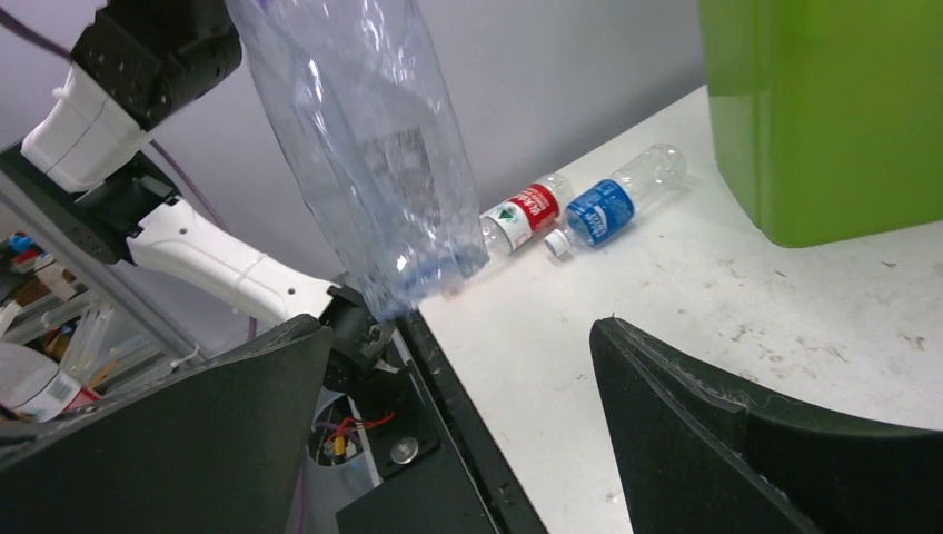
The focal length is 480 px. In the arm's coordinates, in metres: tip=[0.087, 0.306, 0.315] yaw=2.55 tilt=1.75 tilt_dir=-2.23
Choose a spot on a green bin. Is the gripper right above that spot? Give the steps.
Green bin: at (826, 66)
Going straight down, the gripper lands: below the picture
Error right in the picture ≈ 0.273 m
Error up in the picture ≈ 0.300 m
Picture right, in the arm's axes = (cos(yaw), sin(yaw)) = (cos(2.55), sin(2.55)) = (-0.830, 0.558)
Picture up, in the arm's axes = (-sin(yaw), cos(yaw)) = (-0.558, -0.830)
Move = error right * picture right + error up * picture up = 0.273 * (-0.830, 0.558) + 0.300 * (-0.558, -0.830) = (-0.394, -0.097) m
New position = tip + move = (0.087, 0.306) + (-0.394, -0.097) = (-0.307, 0.209) m
Length of the move = sqrt((-0.394)^2 + (-0.097)^2) = 0.406 m
Lined up (within 0.02 m)? 0.406 >= 0.02, so no
